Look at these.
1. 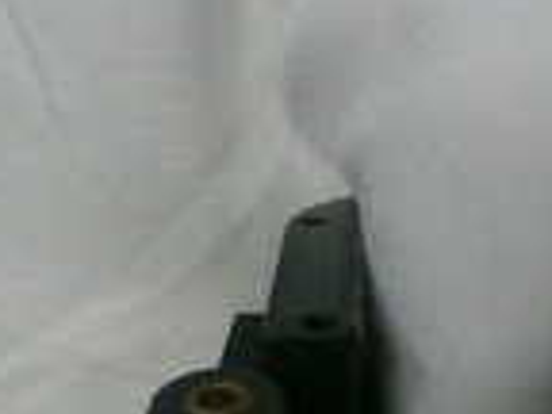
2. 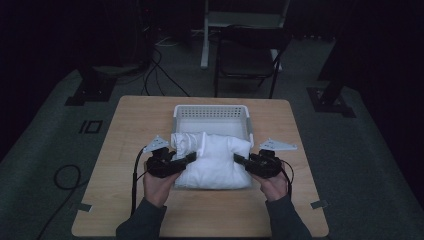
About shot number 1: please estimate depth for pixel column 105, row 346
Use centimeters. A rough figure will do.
12
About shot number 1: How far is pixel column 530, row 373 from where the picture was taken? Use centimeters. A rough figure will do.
8
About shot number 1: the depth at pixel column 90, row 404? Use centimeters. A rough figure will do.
12
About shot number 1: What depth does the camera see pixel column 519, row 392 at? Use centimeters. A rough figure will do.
8
